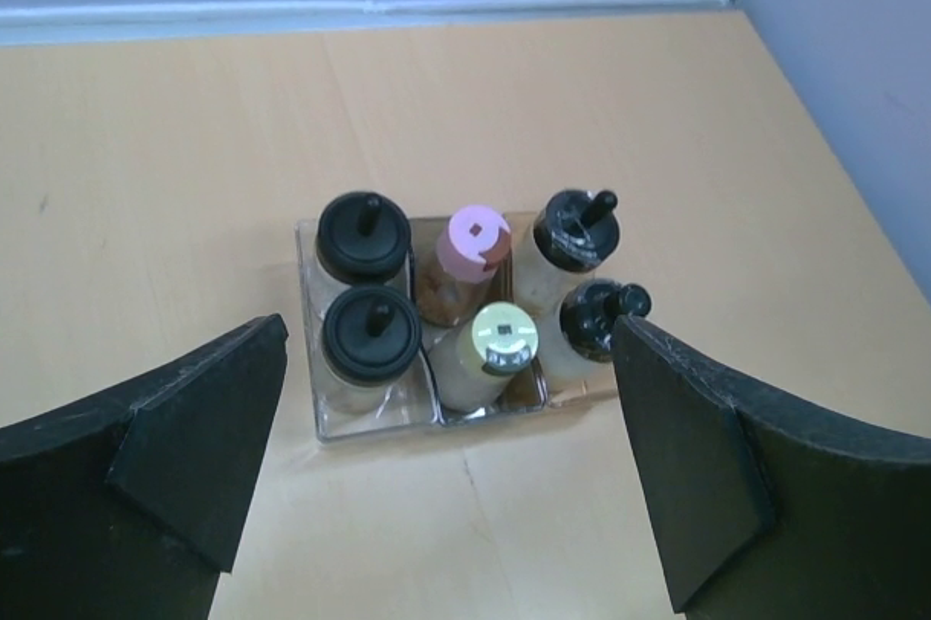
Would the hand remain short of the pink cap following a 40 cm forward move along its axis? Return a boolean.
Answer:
false
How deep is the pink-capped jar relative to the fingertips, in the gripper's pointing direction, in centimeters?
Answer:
approx. 17.7 cm
